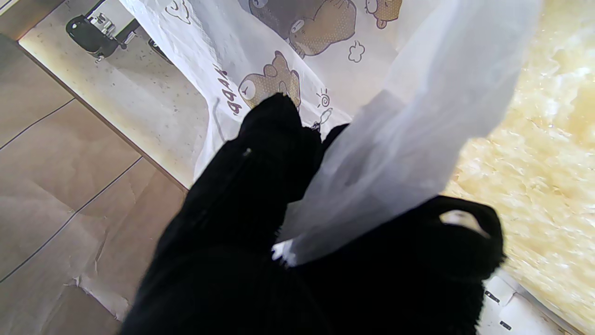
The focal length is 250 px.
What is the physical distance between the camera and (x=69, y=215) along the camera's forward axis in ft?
1.556

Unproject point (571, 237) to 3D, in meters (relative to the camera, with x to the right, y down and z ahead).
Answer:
(0.369, 0.088, 0.331)

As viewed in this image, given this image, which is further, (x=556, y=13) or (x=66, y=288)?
(x=66, y=288)

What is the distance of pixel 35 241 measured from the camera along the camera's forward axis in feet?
1.483

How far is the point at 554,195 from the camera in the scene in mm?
301

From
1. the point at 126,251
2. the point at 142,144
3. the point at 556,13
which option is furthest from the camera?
the point at 142,144

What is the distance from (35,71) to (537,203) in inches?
38.49

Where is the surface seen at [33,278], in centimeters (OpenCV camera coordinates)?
(-45.3, 18.6, 43.1)

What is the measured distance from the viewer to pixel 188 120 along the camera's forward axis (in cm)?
57.4

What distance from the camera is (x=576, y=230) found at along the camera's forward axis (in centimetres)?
31.6

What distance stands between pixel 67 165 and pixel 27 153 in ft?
0.287

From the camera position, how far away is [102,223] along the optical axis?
0.476 metres

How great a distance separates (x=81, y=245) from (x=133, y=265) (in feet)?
0.332

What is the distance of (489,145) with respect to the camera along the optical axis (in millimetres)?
315

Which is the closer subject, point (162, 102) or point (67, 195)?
point (67, 195)

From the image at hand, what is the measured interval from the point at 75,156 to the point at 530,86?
2.384 feet

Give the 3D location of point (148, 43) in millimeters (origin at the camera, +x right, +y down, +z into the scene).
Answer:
(-368, -321, 634)

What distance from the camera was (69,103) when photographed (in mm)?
556

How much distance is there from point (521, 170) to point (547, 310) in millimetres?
442

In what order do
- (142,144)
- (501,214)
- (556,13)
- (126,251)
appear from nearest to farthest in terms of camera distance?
(556,13) → (501,214) → (126,251) → (142,144)

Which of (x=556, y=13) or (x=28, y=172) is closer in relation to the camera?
(x=556, y=13)

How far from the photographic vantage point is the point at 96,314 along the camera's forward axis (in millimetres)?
426

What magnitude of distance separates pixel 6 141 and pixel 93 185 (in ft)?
0.706
